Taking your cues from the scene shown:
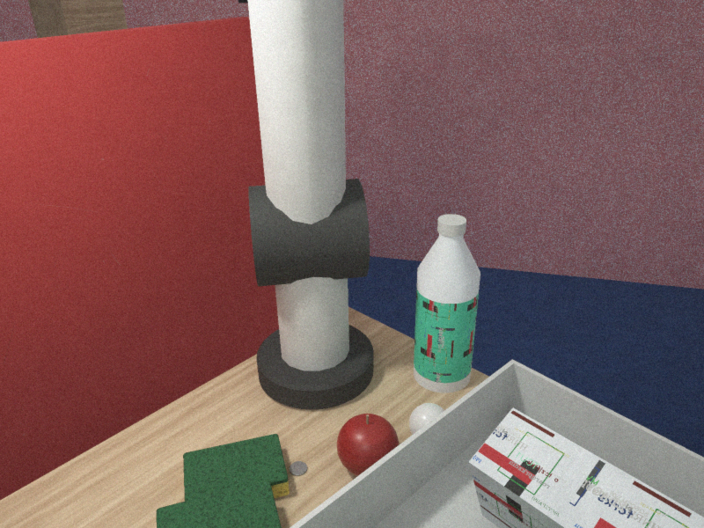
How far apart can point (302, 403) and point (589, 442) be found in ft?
0.992

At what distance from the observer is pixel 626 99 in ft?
7.930

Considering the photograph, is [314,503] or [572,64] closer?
[314,503]

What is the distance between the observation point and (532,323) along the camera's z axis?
2484mm

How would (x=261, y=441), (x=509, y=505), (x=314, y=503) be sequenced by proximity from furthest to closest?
(x=261, y=441), (x=314, y=503), (x=509, y=505)

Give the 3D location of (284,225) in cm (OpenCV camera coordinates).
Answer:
(-6.7, -3.8, 57.8)

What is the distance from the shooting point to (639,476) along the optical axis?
21.46 inches

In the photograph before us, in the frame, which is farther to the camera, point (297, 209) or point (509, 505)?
point (297, 209)

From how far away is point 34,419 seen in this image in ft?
2.450

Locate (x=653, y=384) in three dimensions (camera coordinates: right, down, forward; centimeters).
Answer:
(110.0, 43.8, 212.5)

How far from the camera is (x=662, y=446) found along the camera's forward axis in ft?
1.695

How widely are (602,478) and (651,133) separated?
7.850 ft

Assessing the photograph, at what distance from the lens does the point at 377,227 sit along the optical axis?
2.974m

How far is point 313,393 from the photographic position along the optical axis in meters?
0.650

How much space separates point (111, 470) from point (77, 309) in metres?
0.238

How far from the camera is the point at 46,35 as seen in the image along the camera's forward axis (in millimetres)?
1363

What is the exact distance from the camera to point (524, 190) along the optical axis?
2.699 metres

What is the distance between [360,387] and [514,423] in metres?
0.229

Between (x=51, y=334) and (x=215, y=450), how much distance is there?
29.6cm

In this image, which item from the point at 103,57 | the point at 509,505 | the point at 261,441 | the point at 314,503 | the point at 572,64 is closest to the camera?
the point at 509,505

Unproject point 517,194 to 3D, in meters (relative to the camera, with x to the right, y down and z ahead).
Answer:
(0.769, -0.326, 2.715)

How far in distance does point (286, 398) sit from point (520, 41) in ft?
7.204
